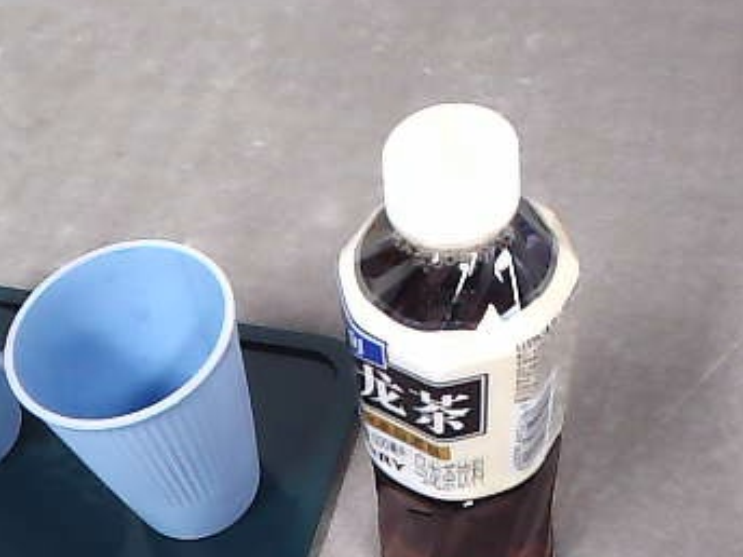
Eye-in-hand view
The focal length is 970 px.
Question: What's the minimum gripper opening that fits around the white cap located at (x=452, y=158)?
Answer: 3.0 cm

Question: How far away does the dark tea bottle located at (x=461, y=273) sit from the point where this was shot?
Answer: 23.0 cm

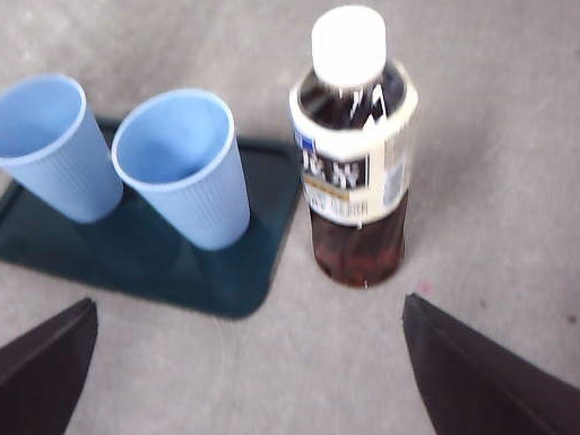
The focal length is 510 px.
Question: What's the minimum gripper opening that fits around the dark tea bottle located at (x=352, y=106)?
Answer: 5.6 cm

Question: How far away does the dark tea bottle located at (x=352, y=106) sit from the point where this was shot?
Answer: 22.4 cm

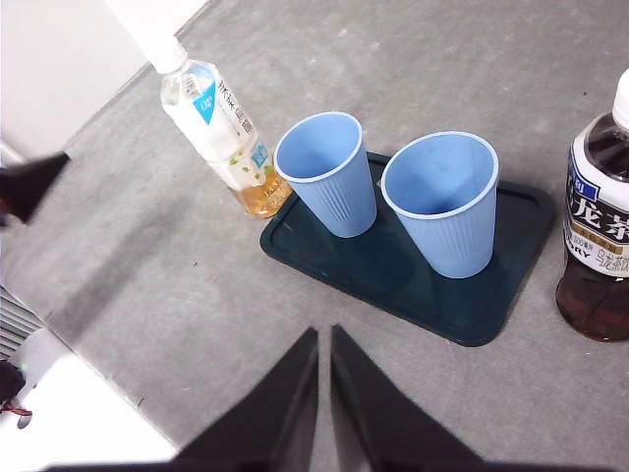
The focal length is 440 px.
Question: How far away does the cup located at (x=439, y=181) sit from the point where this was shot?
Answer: 37.5 cm

